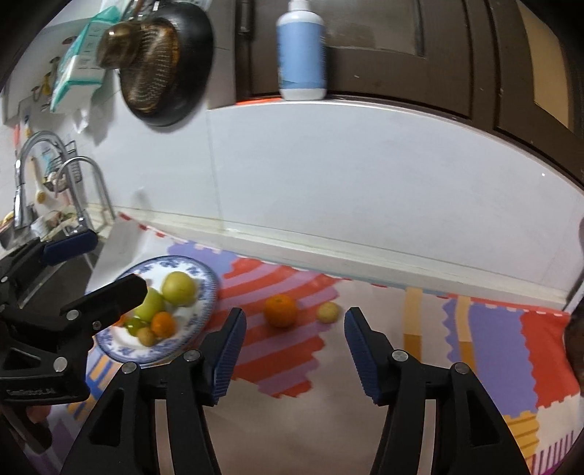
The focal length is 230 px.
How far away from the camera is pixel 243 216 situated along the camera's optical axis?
13.90 inches

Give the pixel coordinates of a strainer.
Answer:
[161, 62]

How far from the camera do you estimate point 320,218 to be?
310 mm

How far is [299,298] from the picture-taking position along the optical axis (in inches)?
12.23

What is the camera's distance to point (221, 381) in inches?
2.78

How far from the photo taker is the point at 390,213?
0.269 metres

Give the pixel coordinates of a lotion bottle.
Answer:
(301,51)

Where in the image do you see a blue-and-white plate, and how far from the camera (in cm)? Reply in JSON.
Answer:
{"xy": [208, 292], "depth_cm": 30.1}

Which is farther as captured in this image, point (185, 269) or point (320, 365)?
point (185, 269)

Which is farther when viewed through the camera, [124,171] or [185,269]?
[124,171]

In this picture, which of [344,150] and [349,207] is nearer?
[344,150]

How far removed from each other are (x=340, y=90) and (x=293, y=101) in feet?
0.275

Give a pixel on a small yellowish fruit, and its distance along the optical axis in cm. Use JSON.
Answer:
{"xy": [327, 311], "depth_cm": 26.5}

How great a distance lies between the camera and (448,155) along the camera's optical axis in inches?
7.82

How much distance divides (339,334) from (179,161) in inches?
14.54

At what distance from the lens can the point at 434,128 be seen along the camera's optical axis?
0.188m

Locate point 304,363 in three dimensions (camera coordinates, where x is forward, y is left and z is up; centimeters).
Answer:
(23.0, -1.1, -12.5)

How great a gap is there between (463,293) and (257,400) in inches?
12.57

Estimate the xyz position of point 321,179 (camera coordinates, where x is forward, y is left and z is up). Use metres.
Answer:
(0.275, -0.033, 0.092)

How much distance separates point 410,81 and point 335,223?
0.778 feet

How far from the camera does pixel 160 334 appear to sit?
0.231 meters
